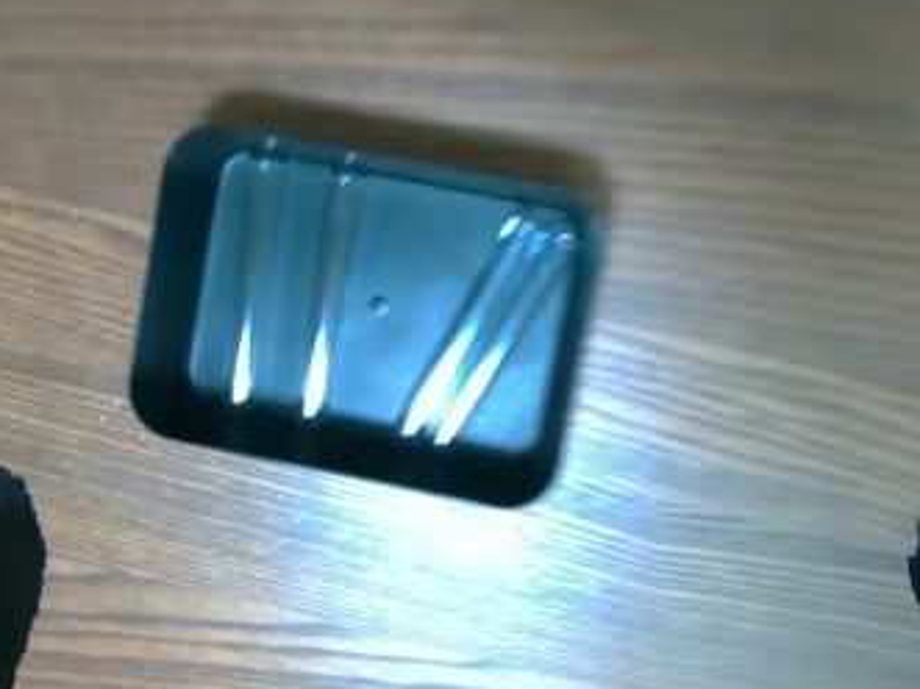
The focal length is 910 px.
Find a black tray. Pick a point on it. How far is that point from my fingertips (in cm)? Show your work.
Where the fingertips would meet: pixel (483, 520), depth ≈ 9.8 cm
Black tray: pixel (159, 343), depth ≈ 38.8 cm
Ahead = object depth - fingertip depth = 38.8 - 9.8 = 29.0 cm
Right of the fingertips ≈ -13.7 cm
Down from the fingertips ≈ 1.0 cm
Distance = √(ahead² + right² + down²) = √(29.0² + (-13.7)² + 1.0²) = 32.1 cm
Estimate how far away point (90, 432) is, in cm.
41.3
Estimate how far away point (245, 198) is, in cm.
39.9
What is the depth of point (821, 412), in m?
0.395
